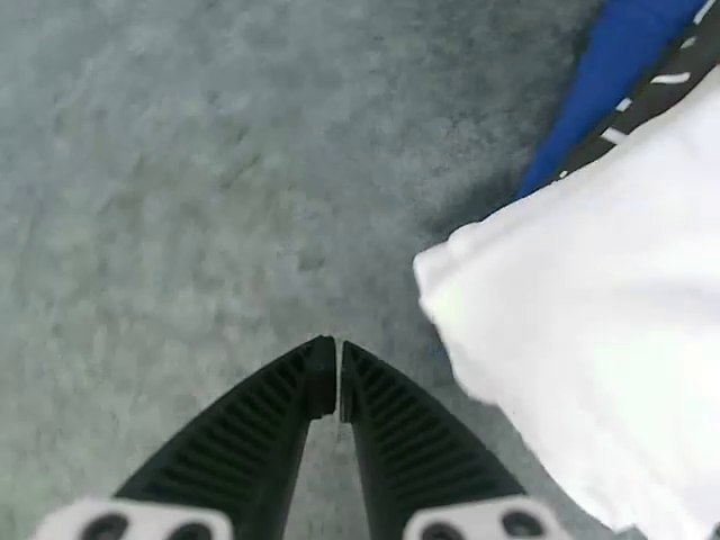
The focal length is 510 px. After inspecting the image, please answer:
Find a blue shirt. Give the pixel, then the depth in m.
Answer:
[629,69], 0.185 m

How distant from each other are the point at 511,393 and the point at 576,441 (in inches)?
1.14

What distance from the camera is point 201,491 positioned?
0.08 m

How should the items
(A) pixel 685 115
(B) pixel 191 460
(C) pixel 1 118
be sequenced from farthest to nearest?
1. (C) pixel 1 118
2. (A) pixel 685 115
3. (B) pixel 191 460

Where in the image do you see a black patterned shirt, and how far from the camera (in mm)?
(640, 107), 177 mm

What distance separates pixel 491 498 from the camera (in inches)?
3.24

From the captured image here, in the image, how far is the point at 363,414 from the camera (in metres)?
0.11

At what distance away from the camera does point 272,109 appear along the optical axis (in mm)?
209

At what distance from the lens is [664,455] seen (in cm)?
18.1

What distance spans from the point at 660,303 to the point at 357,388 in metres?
0.12

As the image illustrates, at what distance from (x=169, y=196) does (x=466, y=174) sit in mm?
128

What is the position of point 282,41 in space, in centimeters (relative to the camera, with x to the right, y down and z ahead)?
(-3.5, -9.1, 20.2)

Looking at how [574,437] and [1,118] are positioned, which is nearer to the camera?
[574,437]

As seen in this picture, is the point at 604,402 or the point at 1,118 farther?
the point at 1,118

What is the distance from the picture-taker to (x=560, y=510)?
259mm

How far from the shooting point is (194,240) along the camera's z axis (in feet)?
0.74

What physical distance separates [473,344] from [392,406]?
84 mm

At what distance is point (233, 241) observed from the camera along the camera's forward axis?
0.735ft

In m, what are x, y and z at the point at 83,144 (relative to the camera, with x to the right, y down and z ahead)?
(-0.121, -0.053, 0.215)

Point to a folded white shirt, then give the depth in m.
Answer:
(595, 338), 0.177 m
